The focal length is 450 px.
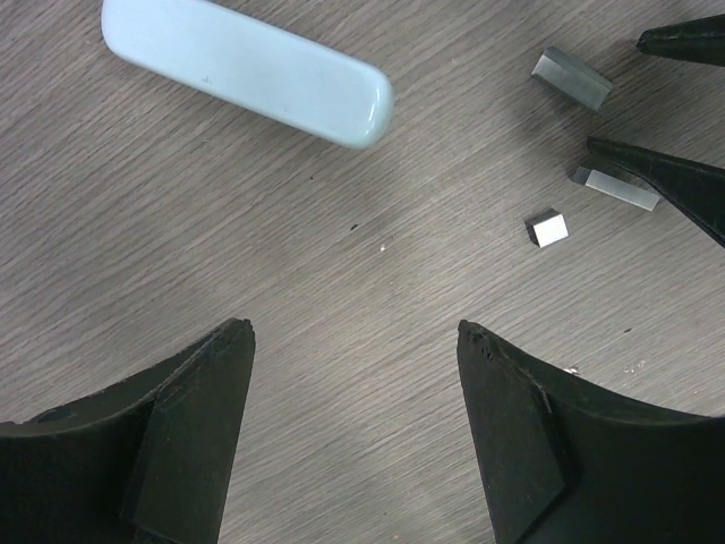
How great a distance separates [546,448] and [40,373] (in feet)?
0.838

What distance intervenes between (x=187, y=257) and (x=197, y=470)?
13.6 centimetres

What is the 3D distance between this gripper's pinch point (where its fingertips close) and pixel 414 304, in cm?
8.2

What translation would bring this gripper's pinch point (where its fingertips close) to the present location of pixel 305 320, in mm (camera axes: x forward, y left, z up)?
(78, 26, -5)

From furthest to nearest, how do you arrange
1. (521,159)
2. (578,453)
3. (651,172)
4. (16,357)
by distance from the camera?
(16,357) → (521,159) → (651,172) → (578,453)

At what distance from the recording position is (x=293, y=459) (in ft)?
0.837

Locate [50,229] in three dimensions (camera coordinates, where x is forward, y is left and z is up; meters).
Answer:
(0.208, 0.148, 0.021)

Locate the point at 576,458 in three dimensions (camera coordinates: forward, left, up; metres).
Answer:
(0.069, -0.033, -0.029)

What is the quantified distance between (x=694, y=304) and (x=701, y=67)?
0.116 metres

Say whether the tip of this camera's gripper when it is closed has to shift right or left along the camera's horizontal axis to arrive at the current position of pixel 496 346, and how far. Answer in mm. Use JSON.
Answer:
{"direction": "right", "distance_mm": 38}

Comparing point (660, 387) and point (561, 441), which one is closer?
point (561, 441)

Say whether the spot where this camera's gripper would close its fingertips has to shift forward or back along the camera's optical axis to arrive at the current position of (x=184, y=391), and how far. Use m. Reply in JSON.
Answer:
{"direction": "back", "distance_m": 0.059}

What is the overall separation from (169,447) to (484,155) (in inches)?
6.88

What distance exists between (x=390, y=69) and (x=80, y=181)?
0.148 m

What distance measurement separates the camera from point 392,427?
25.0 centimetres

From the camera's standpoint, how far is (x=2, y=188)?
0.201 metres

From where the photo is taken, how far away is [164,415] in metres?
0.082

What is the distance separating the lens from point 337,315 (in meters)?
0.227

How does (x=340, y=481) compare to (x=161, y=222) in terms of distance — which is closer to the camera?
(x=161, y=222)

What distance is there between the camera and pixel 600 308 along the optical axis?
231mm

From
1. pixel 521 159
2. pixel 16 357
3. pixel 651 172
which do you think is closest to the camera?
pixel 651 172

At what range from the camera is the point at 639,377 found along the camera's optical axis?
0.805 ft

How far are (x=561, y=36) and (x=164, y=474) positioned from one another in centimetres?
21.3

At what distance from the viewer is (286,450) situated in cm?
25.3

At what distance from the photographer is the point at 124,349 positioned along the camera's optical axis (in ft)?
0.752

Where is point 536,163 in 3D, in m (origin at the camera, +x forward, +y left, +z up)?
(0.206, -0.080, 0.051)

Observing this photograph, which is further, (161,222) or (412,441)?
(412,441)
